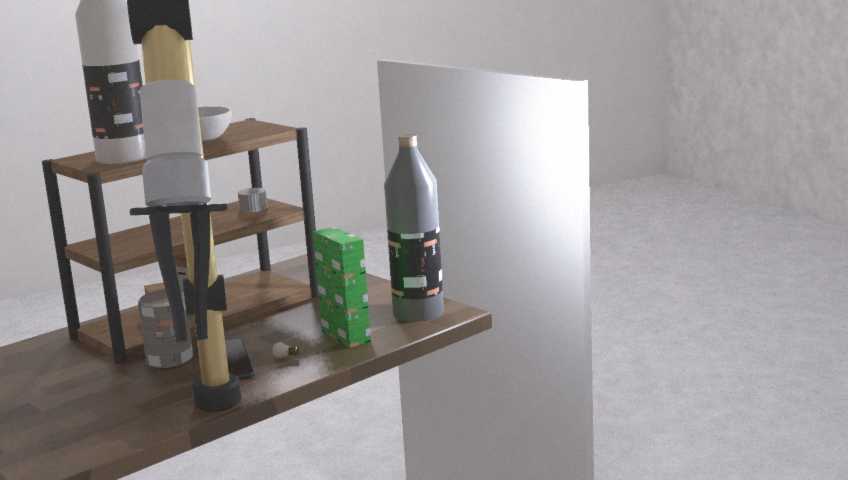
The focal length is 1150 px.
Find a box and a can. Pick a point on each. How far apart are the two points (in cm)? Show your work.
Box: at (342, 286), depth: about 182.6 cm
Can: at (162, 332), depth: about 178.7 cm
Difference across the image: about 28.5 cm
Depth difference = 182.6 - 178.7 = 3.9 cm
Total distance = sqrt(difference across the image^2 + depth difference^2) = sqrt(28.5^2 + 3.9^2) = 28.8 cm
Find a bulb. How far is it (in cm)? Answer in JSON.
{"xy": [284, 350], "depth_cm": 181.4}
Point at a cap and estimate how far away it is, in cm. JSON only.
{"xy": [252, 199], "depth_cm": 204.9}
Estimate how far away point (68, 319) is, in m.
1.945
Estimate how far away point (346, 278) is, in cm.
181.7
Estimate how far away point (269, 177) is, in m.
4.997
